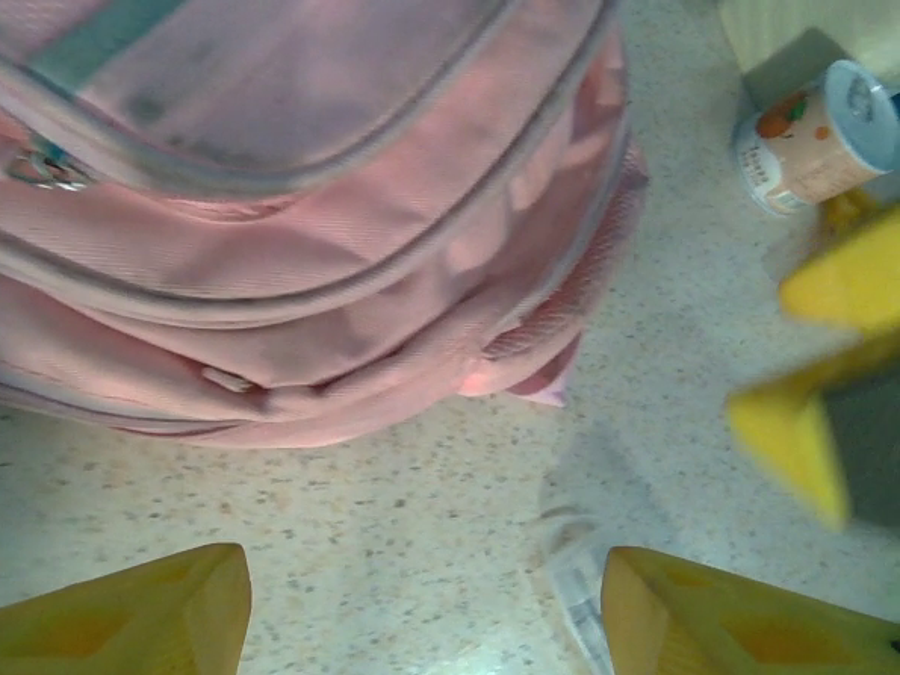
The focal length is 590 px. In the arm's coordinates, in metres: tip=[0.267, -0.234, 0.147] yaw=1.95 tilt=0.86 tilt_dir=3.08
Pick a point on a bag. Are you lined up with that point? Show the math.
Bag: at (232, 223)
Spot straight below the gripper: (258, 554)
Error right in the picture ≈ -0.030 m
Error up in the picture ≈ 0.078 m
Picture right, in the arm's axes = (cos(yaw), sin(yaw)) = (cos(1.95), sin(1.95)) = (-0.370, 0.929)
Picture up, in the arm's axes = (-sin(yaw), cos(yaw)) = (-0.929, -0.370)
Move = error right · picture right + error up · picture up = -0.030 · (-0.370, 0.929) + 0.078 · (-0.929, -0.370) = (-0.061, -0.057) m
New position = tip + move = (0.267, -0.234) + (-0.061, -0.057) = (0.206, -0.291) m
Length of the move = √((-0.061)² + (-0.057)²) = 0.083 m
Lined up (within 0.02 m)? 0.083 ≥ 0.02, so no
